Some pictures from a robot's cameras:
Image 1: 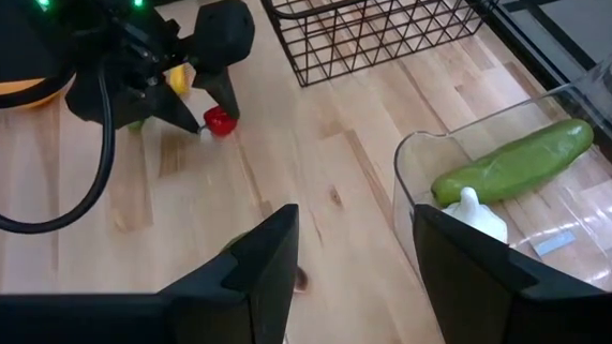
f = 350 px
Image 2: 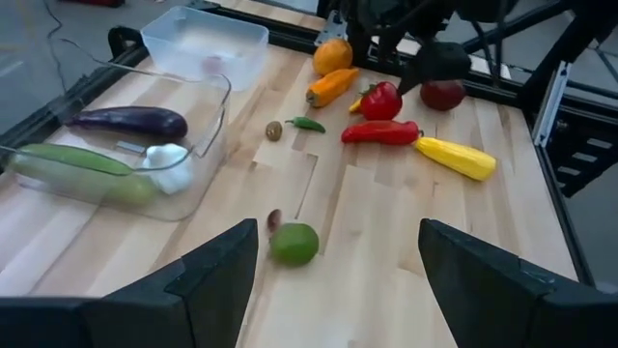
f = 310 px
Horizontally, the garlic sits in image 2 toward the left.
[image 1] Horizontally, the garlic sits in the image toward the right.
